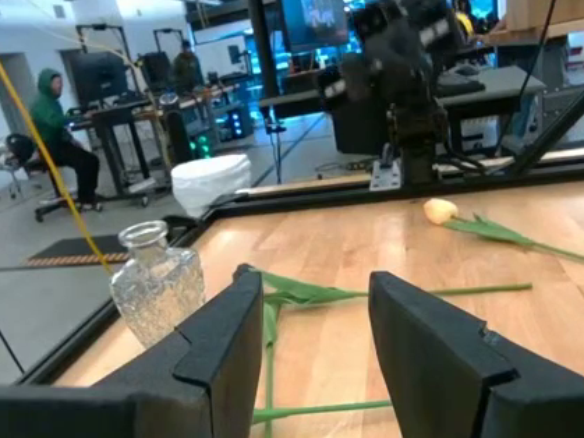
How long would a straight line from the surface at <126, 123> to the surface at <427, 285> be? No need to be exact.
4140 mm
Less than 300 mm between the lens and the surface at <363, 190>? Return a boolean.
false
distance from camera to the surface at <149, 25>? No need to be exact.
5112 mm
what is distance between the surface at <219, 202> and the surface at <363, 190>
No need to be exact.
271 mm
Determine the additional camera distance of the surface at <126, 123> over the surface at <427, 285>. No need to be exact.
3660 mm
